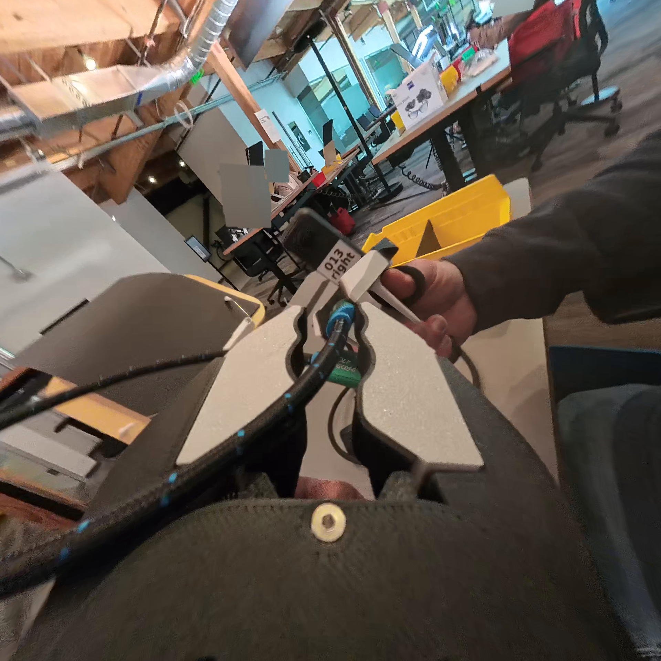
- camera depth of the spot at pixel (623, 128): 68.1 inches
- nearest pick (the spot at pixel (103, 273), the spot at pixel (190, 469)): the spot at pixel (190, 469)
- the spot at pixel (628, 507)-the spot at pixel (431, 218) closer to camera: the spot at pixel (628, 507)
